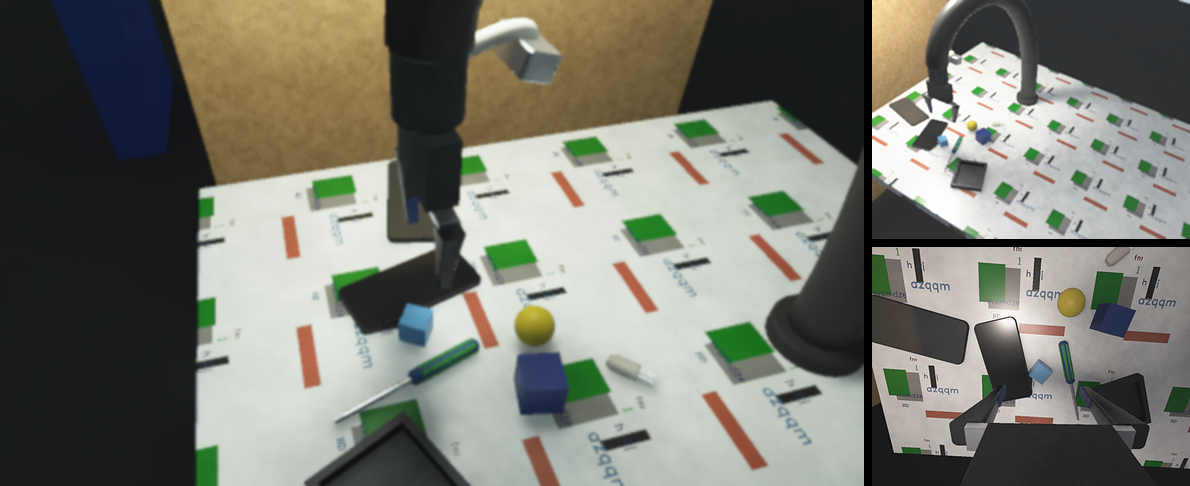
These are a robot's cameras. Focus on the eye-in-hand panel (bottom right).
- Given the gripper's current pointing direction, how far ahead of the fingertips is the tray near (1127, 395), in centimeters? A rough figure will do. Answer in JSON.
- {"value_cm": 11}
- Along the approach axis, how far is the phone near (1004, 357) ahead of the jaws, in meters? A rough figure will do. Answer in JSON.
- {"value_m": 0.10}
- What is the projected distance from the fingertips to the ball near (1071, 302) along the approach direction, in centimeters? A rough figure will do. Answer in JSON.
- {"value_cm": 7}
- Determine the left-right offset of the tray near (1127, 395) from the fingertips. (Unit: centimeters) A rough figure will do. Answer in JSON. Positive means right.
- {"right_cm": 16}
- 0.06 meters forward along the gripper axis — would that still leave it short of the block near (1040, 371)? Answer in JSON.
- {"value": true}
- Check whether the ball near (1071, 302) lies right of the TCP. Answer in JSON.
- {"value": true}
